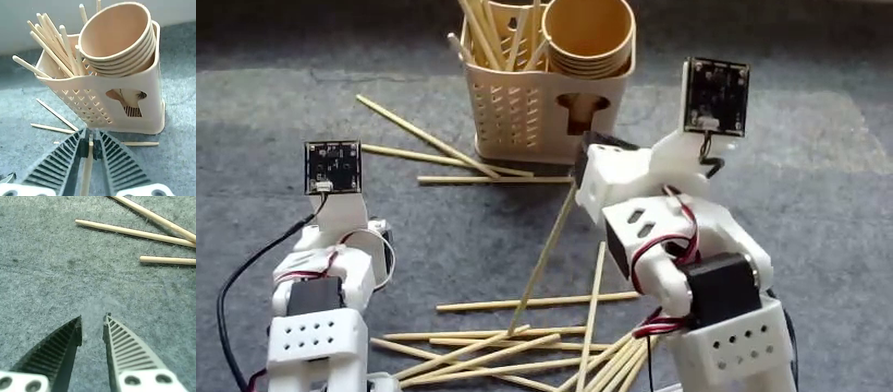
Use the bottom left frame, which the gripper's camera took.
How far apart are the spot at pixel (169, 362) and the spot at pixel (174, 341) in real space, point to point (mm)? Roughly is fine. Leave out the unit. 19
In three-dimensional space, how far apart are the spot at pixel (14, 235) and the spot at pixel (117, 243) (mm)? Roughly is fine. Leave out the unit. 116
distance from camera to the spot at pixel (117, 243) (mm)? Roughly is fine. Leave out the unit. 192
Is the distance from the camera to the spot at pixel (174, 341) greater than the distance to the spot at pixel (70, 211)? no
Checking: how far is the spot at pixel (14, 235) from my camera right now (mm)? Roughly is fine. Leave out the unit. 202
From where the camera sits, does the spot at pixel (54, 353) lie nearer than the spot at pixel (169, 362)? yes
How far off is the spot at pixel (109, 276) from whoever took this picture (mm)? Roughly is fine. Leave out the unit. 183
